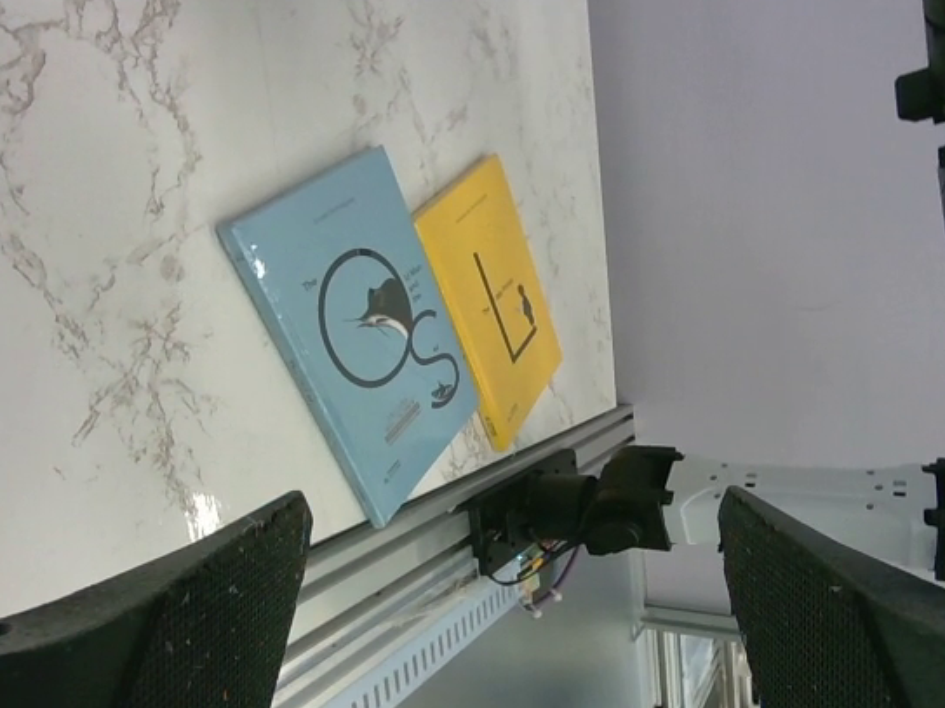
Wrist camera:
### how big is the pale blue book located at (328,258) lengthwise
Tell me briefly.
Roughly 8.3 inches at its longest.

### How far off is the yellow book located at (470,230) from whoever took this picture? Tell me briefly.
Approximately 21.8 inches.

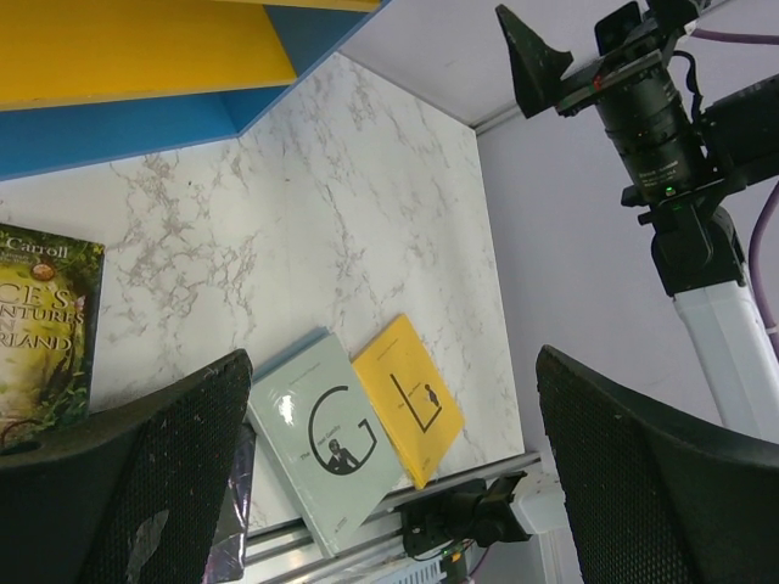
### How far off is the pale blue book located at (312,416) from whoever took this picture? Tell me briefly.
Approximately 22.0 inches.

